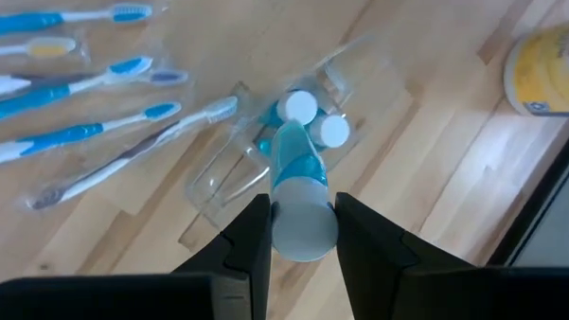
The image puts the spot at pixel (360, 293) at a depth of 0.082 metres.
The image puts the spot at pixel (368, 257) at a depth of 0.075 metres.
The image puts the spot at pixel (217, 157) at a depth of 0.288 metres.
